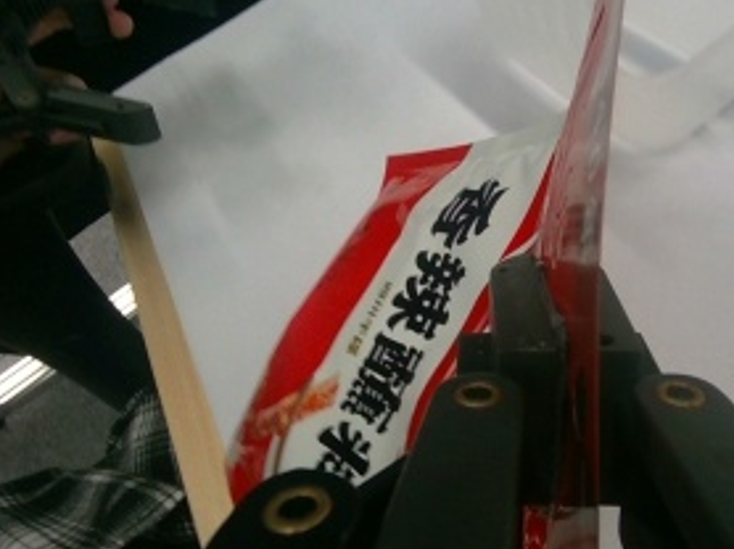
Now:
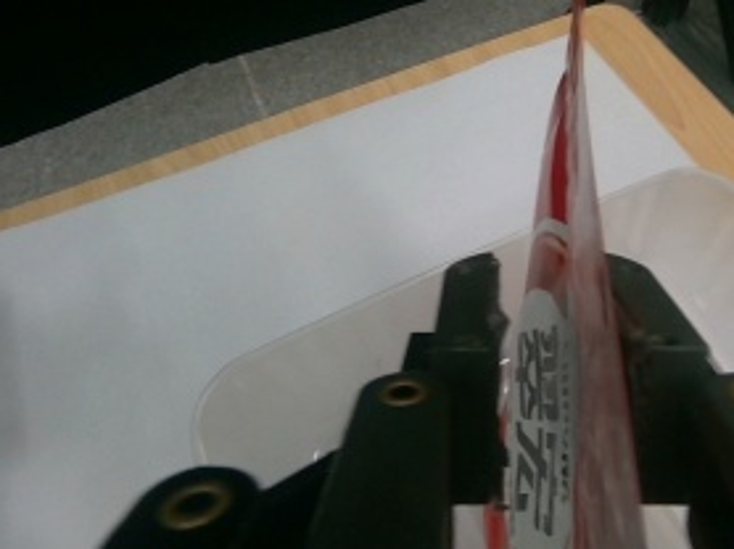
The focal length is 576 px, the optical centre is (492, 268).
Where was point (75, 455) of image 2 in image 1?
[313, 118]
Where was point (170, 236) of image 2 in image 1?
out of view
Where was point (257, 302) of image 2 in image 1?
out of view
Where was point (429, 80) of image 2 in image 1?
out of view
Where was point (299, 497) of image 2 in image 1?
on the gripper
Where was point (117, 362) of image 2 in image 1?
[324, 63]
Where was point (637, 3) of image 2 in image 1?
out of view
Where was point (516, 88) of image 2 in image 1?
out of view
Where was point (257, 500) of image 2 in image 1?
on the gripper
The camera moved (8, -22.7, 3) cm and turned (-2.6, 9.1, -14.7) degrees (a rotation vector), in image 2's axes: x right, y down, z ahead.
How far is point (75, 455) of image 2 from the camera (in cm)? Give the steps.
In image 1: (313, 118)
Lens distortion: small
Corrected for the turn = (313, 118) rotated by (2.6, -9.1, 14.7) degrees = (256, 24)
Disparity in y = 24 − 455 = -431 px
Pixels from centre = 24 − 268 = -244 px
Depth = (focal length × move down − pixels from centre × move ahead) ÷ disparity = (576 × (-22.7) − (-244) × 3) ÷ (-431) = (-13075.2 − (-732)) ÷ (-431) = -12343.2 ÷ (-431) = 28.6 cm
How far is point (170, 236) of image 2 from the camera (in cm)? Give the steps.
In image 1: out of view, so can't triangulate
Depth by eye ≈ 34.8 cm
